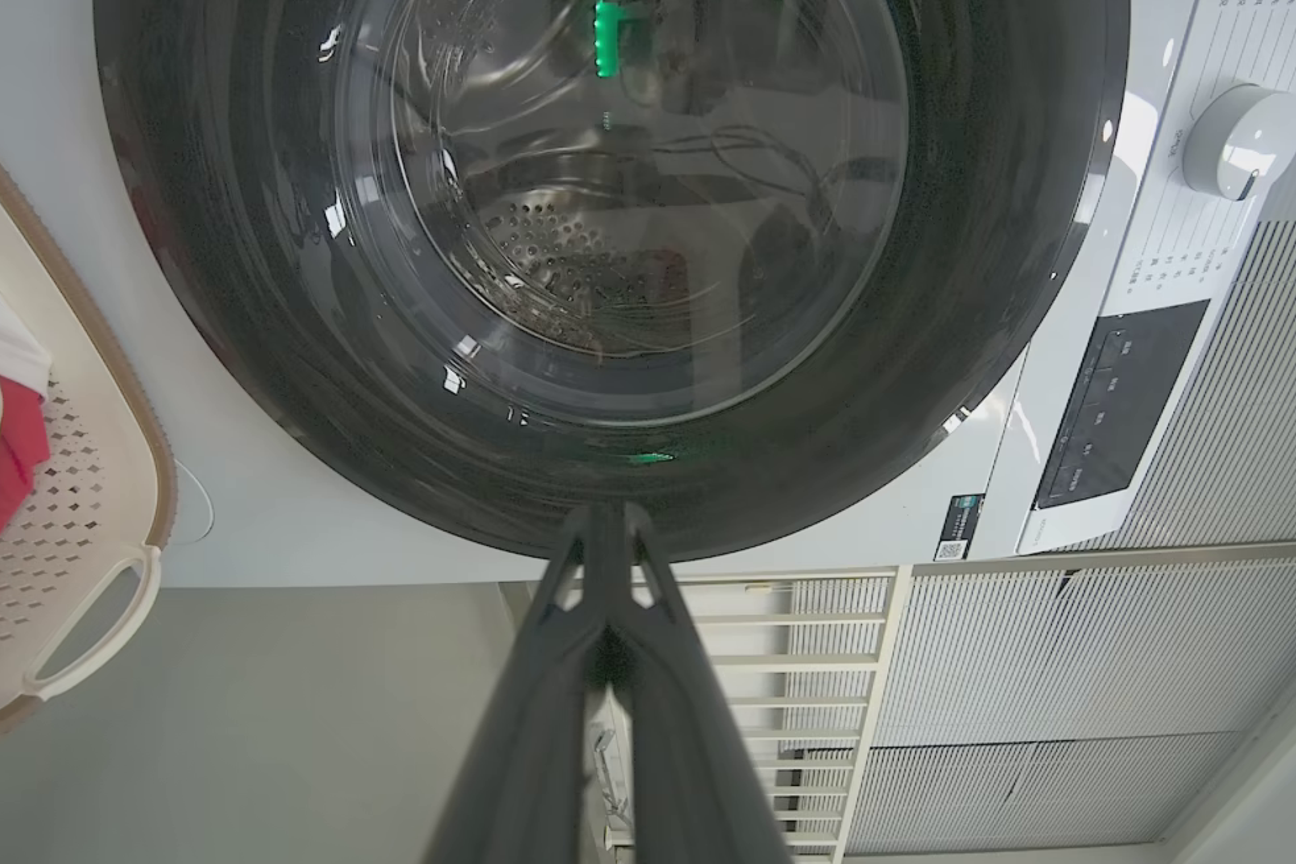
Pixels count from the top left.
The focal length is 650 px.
Jaw opening for the white dial? Use inches. Tell me briefly. -> 2.1 inches wide.
From where this photo was taken, how far away is the washing machine? Use inches. Tell me briefly. -> 14.9 inches or so.
How far off is the white dial at x=1243, y=139 from the washing machine at x=735, y=238? Use inches. Answer in a sentence. -> It's about 10.6 inches.
